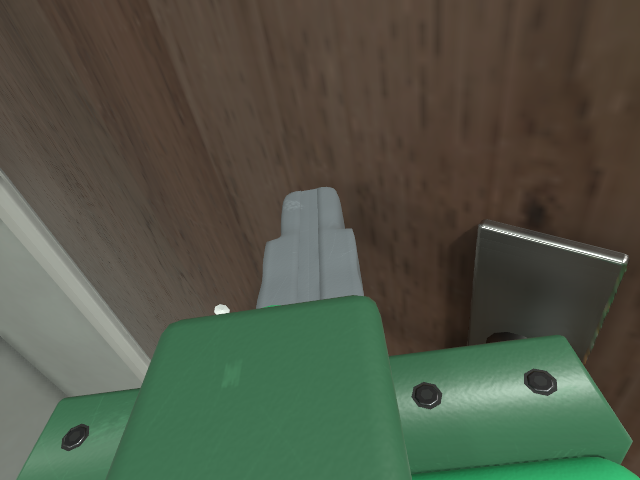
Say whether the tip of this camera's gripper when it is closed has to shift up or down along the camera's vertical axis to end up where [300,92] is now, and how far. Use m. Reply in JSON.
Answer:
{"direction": "up", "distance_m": 0.047}

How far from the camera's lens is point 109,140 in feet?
0.95

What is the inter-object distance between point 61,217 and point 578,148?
61.4 cm

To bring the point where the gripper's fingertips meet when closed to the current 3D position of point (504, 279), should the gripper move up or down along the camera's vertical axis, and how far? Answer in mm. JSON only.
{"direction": "down", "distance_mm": 22}

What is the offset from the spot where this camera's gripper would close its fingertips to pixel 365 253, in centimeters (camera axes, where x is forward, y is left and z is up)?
(3.0, -2.3, -1.4)

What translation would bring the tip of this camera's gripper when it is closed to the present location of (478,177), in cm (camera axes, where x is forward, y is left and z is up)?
(-3.0, -5.2, 1.2)

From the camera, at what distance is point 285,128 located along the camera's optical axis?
0.17m

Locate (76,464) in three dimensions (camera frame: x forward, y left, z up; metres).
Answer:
(0.067, 0.040, -0.037)

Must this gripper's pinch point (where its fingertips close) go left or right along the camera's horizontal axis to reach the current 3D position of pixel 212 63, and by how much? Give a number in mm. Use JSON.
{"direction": "left", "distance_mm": 44}

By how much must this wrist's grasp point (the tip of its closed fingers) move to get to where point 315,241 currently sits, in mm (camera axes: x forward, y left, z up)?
(-35, 0, -8)

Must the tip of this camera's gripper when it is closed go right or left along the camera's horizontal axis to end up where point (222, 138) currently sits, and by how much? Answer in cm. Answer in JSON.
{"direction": "left", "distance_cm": 4.7}

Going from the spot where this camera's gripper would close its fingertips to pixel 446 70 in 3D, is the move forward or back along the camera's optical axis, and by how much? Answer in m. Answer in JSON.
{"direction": "back", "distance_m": 0.044}

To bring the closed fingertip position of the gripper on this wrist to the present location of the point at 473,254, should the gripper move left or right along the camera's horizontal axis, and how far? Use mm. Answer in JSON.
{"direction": "right", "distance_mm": 58}

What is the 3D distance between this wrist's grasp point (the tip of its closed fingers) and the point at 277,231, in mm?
71

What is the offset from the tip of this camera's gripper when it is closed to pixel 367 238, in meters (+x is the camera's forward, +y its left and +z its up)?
(0.023, -0.023, -0.007)

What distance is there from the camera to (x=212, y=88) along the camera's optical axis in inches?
7.17

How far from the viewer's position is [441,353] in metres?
0.07

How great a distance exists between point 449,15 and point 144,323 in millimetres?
683

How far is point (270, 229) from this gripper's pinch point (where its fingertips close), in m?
0.07

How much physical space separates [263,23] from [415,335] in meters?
0.15
